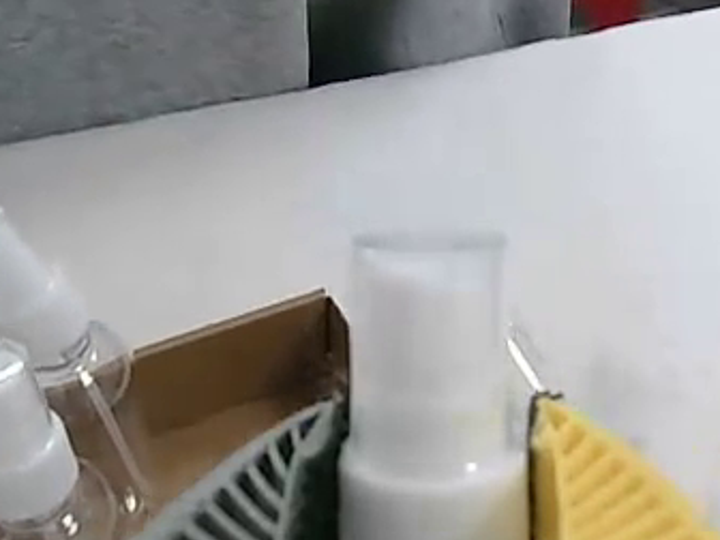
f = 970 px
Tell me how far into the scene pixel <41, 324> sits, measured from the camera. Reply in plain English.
Maybe 261 mm.
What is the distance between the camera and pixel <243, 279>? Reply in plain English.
I'd say 429 mm.
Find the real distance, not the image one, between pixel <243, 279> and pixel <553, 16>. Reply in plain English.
~274 mm
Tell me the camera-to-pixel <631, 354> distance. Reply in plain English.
413 mm or so.
